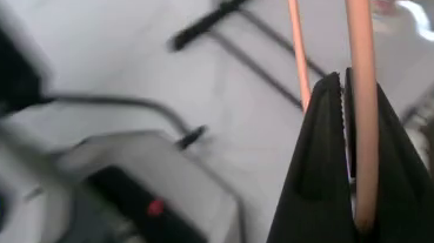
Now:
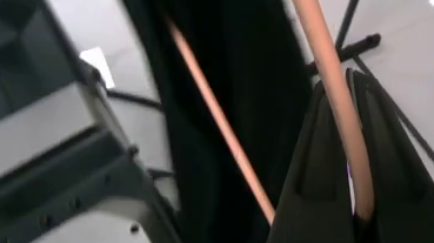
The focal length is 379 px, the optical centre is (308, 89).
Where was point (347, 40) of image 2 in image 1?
out of view
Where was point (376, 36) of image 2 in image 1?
out of view
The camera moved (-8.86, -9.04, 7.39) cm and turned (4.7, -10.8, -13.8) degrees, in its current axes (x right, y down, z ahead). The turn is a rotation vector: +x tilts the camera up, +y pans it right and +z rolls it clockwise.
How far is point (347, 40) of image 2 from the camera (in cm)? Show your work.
Match in image 1: out of view, so can't triangulate
Estimated depth ≈ 133.4 cm
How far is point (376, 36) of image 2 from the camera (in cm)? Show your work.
Match in image 1: out of view, so can't triangulate
Estimated depth ≈ 133.2 cm
